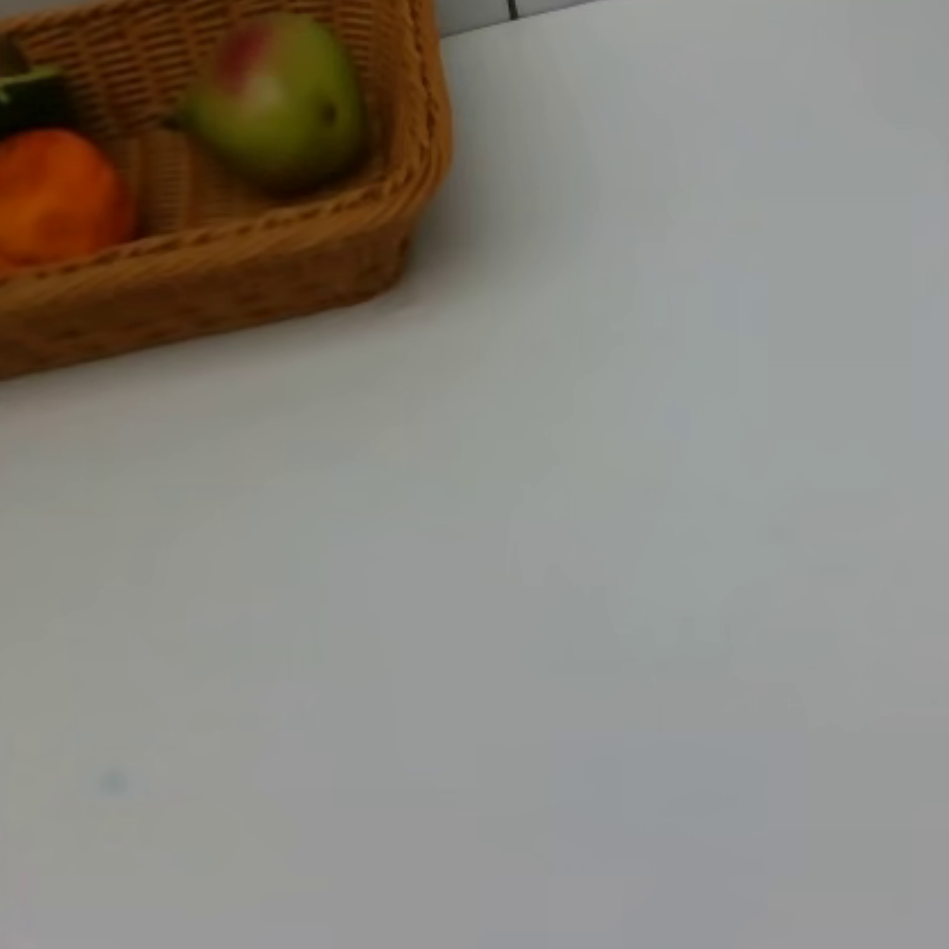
Q: Tell me the width of the pear at 278,107 in the real world. Tell me briefly.
A: The span of the pear at 278,107 from edge to edge is 7.1cm.
Q: What is the depth value of the shallow orange-tan wicker basket? Tell me briefly.
A: Measured from the camera, the shallow orange-tan wicker basket is 49.4cm away.
